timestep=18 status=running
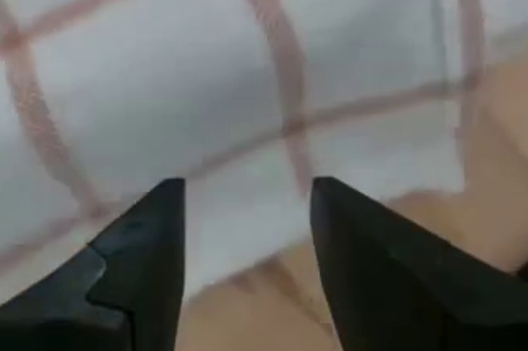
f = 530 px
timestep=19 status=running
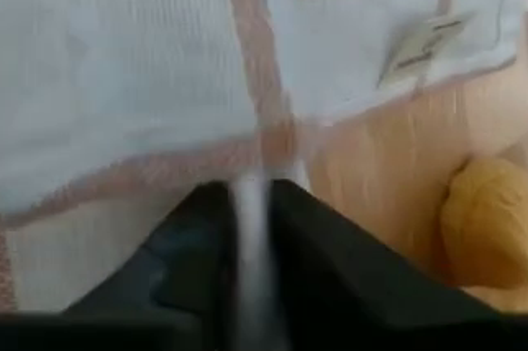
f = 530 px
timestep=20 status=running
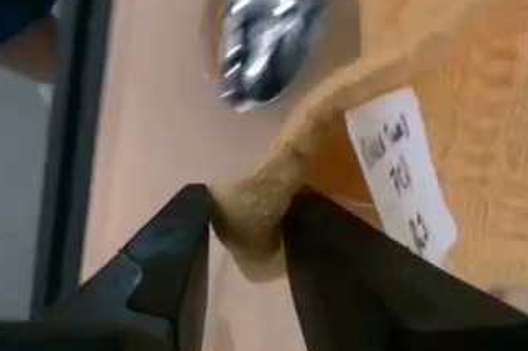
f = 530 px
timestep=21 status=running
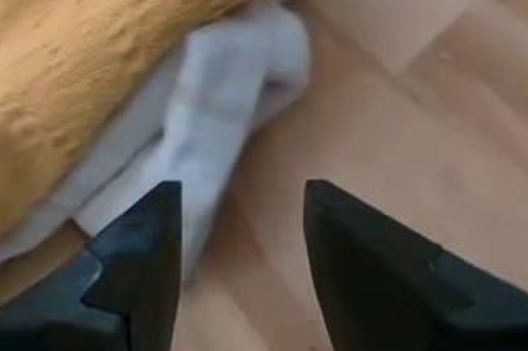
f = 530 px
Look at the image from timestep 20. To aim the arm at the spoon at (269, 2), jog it 0.009 m to the right and 0.034 m up.
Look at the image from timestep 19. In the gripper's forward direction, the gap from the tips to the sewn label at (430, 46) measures 0.091 m.
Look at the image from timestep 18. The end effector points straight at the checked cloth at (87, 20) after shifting 0.042 m to the left and 0.028 m up.
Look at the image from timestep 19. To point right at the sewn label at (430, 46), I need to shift 0.072 m to the right and 0.012 m up.
